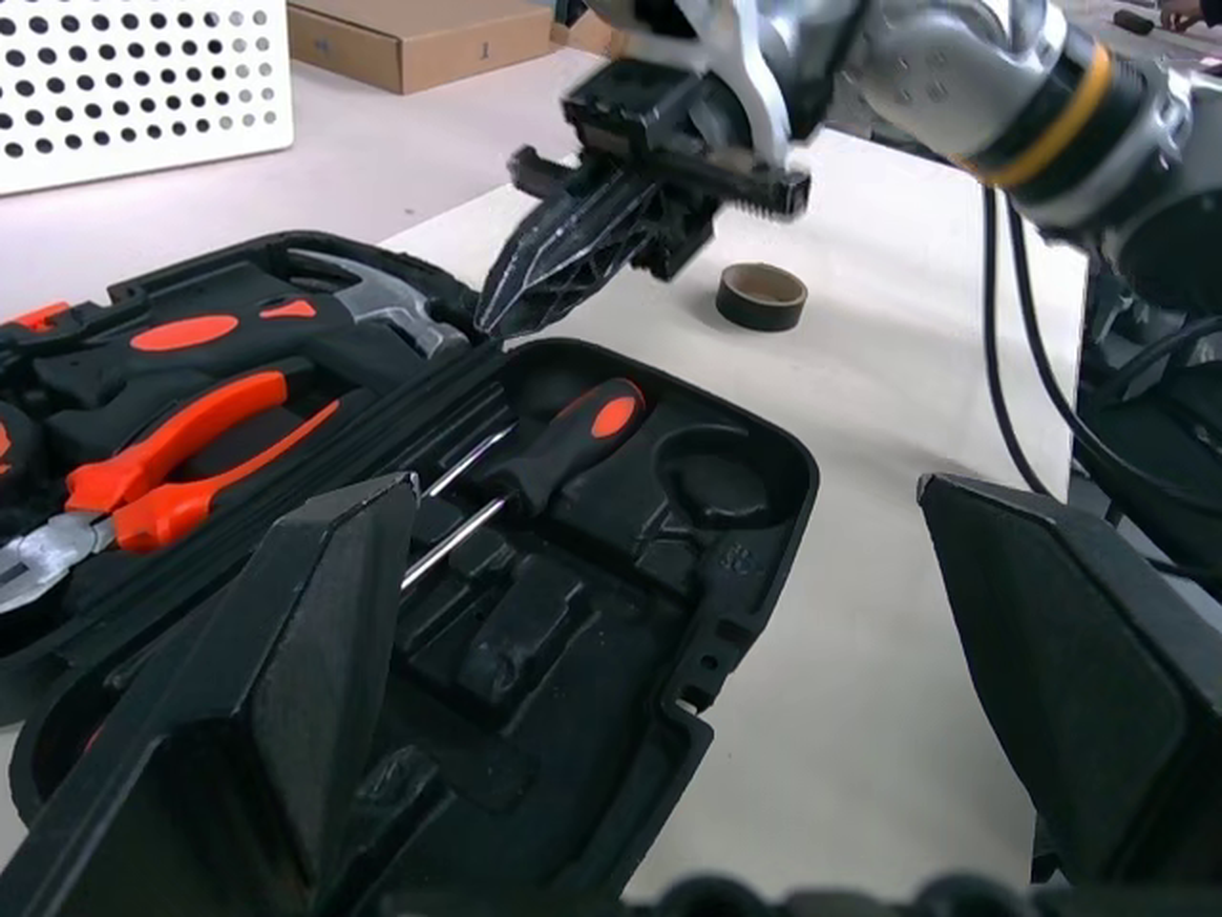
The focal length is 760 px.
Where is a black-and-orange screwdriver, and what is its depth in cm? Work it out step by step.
Position in the image: (596, 425)
Opposite edges: (500, 465), (541, 513)
Size in the image = √((541 − 500)² + (513 − 465)²) = 63 px
Actual size ≈ 2.1 cm
Depth = focal length × actual size ÷ size in the image = 760 × 2.1 ÷ 63 = 25.3 cm
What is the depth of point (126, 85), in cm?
42.2
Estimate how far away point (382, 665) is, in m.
0.088
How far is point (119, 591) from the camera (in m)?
0.184
